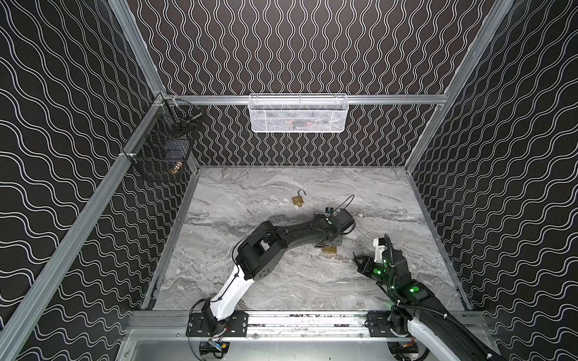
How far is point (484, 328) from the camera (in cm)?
76.3
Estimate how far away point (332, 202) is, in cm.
109.3
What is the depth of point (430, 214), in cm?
109.1
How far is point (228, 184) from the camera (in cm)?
115.3
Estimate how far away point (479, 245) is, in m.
0.784
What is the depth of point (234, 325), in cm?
75.1
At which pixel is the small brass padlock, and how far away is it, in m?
(298, 201), 1.069 m
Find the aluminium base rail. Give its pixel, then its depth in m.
(309, 327), 0.765 m
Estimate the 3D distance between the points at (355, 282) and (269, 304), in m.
0.329
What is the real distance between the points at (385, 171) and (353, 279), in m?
0.628
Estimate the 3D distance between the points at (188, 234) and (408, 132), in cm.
113.7
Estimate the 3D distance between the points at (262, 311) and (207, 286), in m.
0.224
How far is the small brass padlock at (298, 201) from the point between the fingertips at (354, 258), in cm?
36.0
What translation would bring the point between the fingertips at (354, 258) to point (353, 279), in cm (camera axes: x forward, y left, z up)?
-0.2, 0.4, -7.9
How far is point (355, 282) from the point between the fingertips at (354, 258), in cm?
8.8
